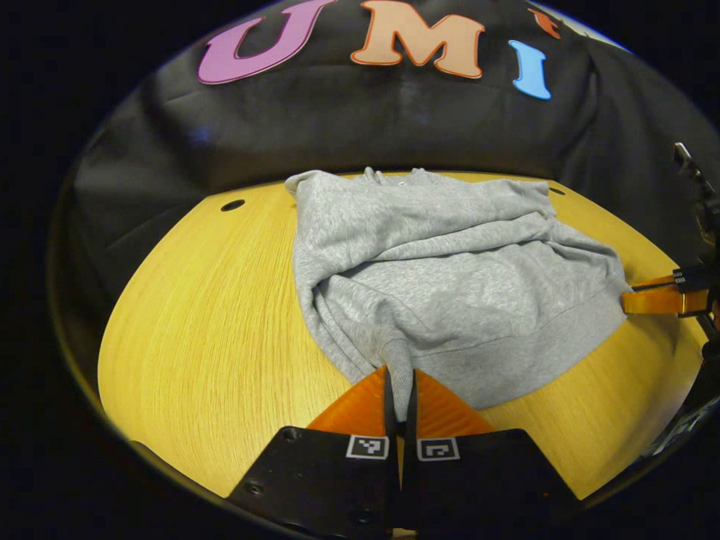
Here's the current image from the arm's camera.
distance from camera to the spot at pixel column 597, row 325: 5 inches
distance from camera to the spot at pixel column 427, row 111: 16 inches
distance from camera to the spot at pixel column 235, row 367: 6 inches
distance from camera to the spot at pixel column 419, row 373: 5 inches
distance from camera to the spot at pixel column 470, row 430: 3 inches
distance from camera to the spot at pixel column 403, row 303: 7 inches
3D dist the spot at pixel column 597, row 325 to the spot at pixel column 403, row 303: 8 inches
